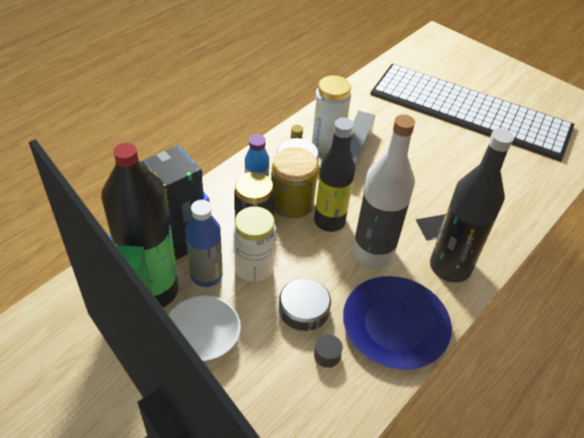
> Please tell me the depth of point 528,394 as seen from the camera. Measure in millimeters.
Approximately 1965mm
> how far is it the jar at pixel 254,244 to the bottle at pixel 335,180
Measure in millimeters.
Approximately 182mm
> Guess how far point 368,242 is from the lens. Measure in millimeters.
Approximately 1048mm
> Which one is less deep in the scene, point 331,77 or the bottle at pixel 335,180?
The bottle at pixel 335,180
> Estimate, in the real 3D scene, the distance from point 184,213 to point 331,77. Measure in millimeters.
Approximately 412mm
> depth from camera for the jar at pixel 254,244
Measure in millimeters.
Approximately 980mm
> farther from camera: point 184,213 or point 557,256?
Point 557,256
